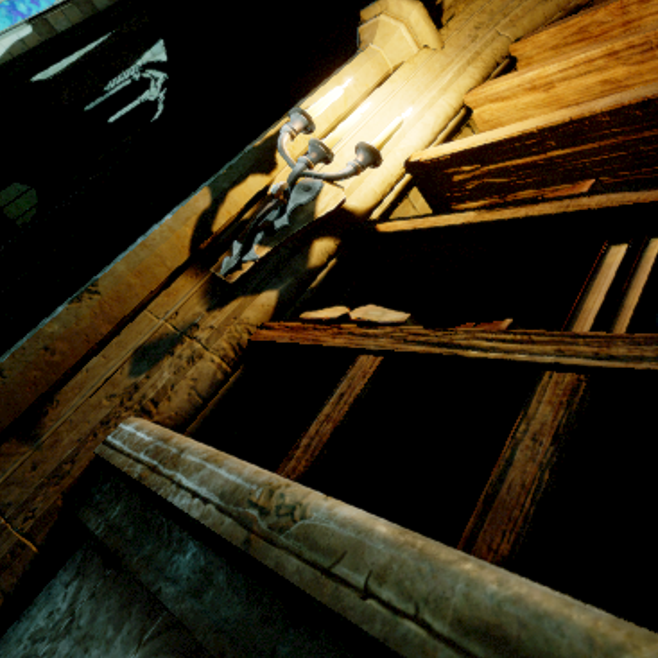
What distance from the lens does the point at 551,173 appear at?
6.83ft

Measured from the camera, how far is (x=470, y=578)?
81 centimetres

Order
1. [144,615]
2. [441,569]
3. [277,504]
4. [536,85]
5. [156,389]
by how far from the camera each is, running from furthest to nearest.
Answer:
[536,85]
[156,389]
[144,615]
[277,504]
[441,569]

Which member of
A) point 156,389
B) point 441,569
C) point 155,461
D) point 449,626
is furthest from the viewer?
point 156,389

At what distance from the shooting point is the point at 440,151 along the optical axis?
7.83 feet

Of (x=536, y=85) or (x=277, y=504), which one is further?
(x=536, y=85)

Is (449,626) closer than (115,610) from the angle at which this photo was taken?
Yes

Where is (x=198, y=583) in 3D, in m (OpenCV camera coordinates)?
(-0.25, 0.49, 1.29)

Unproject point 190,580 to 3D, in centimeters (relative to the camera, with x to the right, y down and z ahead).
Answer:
(-27, 49, 131)

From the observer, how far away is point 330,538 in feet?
3.37

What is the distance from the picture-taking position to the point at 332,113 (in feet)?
8.87

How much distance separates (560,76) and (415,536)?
2218 mm

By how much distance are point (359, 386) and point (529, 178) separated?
1.22m

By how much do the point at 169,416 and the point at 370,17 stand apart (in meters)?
2.37

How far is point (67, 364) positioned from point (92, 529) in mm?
653

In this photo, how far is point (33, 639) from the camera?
1709mm

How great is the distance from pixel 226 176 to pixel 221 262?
0.46 meters

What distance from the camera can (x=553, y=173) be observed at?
2.08 m

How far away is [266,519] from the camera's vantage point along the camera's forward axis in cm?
117

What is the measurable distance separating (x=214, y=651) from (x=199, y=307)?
1.31m

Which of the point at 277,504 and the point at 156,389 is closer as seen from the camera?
the point at 277,504

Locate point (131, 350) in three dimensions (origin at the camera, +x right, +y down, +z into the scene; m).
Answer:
(-0.66, 0.05, 2.12)

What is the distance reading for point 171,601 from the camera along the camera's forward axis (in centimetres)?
128
